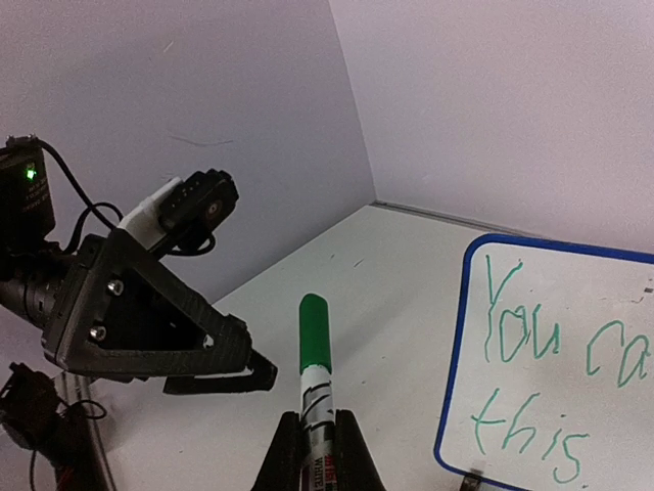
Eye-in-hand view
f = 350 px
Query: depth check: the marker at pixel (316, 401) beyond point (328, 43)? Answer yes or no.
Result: no
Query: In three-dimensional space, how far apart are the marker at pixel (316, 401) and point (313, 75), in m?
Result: 0.696 m
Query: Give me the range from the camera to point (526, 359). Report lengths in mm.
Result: 204 mm
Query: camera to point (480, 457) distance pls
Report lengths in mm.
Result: 235 mm
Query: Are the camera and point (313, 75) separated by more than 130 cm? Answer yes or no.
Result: no
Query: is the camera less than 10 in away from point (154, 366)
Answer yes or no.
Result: yes
